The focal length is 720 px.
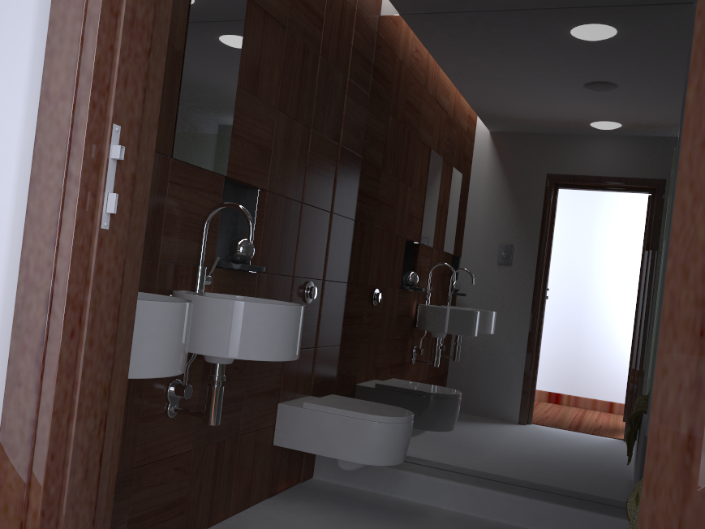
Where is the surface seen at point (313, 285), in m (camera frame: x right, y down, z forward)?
(-0.18, 0.09, 3.23)

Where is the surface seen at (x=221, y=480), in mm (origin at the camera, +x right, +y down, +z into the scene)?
(-490, 806, 2657)

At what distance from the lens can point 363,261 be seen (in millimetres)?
3609

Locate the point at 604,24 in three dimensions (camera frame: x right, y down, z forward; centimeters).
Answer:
(113, -107, 327)

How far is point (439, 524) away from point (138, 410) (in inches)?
57.4

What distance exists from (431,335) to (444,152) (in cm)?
89

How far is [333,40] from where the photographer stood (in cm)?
319

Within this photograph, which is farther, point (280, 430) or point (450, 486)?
point (450, 486)

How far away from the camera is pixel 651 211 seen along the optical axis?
10.3 feet

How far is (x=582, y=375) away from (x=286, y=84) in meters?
1.79

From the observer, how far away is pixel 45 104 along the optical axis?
3.02ft

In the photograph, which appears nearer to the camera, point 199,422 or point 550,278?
point 199,422

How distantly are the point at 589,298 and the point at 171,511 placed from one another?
6.47ft

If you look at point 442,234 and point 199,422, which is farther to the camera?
point 442,234

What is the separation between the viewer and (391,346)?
11.6 feet

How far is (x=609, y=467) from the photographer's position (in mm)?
3139

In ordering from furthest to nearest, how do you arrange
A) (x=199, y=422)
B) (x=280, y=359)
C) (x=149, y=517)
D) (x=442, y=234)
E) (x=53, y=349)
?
(x=442, y=234) > (x=199, y=422) > (x=149, y=517) > (x=280, y=359) > (x=53, y=349)

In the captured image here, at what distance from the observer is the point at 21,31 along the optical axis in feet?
3.32

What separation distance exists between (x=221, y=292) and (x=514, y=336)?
4.78ft

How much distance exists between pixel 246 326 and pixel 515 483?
181 centimetres

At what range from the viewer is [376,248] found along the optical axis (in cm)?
359

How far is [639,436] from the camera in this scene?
10.2ft

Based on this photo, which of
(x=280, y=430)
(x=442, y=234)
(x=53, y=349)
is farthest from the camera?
(x=442, y=234)
